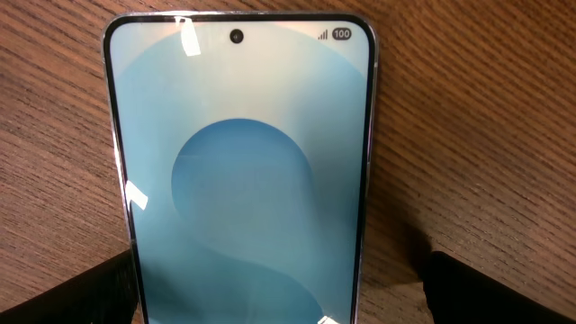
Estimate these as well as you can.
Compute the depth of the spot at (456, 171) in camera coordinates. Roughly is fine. About 4 inches
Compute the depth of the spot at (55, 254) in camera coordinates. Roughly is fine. About 4 inches
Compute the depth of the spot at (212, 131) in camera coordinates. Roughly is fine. About 3 inches
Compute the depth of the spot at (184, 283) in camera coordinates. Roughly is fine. About 4 inches
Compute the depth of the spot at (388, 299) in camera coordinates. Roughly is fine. About 4 inches
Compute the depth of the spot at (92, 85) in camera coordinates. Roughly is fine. About 3 inches
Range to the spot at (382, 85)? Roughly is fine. About 3 inches
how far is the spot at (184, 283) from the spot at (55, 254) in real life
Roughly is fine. About 2 inches
